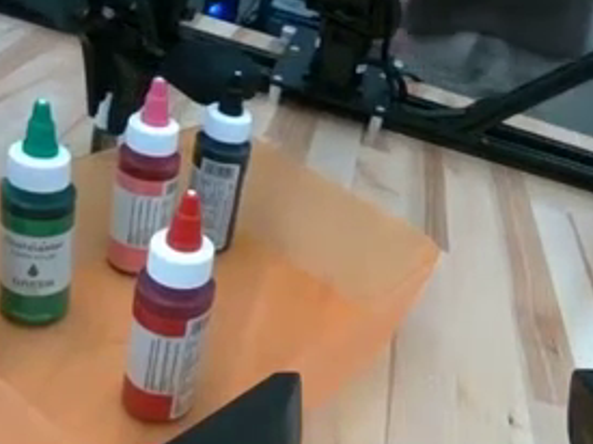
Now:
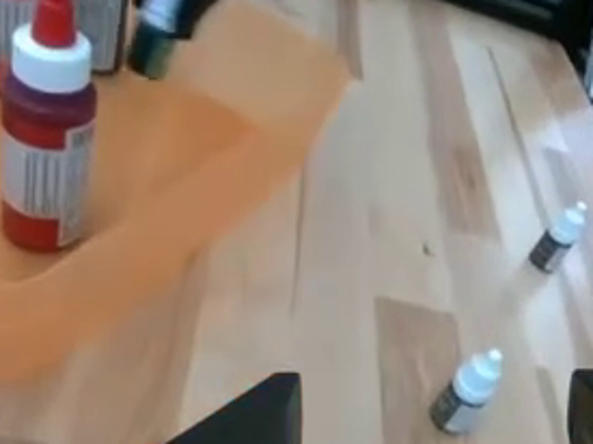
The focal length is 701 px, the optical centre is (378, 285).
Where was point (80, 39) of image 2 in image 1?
[206, 243]
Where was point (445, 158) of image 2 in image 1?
[529, 327]
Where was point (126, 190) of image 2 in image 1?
[231, 363]
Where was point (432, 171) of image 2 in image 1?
[516, 340]
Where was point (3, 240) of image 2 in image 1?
[121, 411]
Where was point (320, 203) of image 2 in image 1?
[408, 374]
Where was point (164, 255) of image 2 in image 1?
hidden
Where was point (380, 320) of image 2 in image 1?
out of view
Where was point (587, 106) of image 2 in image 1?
out of view
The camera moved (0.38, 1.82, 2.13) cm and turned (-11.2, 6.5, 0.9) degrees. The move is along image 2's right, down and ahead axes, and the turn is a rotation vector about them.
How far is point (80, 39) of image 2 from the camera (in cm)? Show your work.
Match in image 1: (206, 243)
Lens distortion: small
Corrected for the turn = (206, 243) rotated by (11.2, -6.5, -0.9) degrees = (110, 101)
Parallax in y = 101 - 39 = 62 px
Pixels from centre = 101 - 285 = -184 px
Depth = (focal length * move down - pixels from centre * move ahead) / parallax = (701 * 1.82 - (-184) * 2.13) / 62 = (1275.82 - (-391.92)) / 62 = 1667.74 / 62 = 26.9 cm
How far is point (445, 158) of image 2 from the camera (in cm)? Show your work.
Match in image 1: (529, 327)
Lens distortion: small
Corrected for the turn = (529, 327) rotated by (11.2, -6.5, -0.9) degrees = (448, 188)
Parallax in y = 188 - 158 = 30 px
Pixels from centre = 188 - 285 = -97 px
Depth = (focal length * move down - pixels from centre * move ahead) / parallax = (701 * 1.82 - (-97) * 2.13) / 30 = (1275.82 - (-206.61)) / 30 = 1482.43 / 30 = 49.4 cm
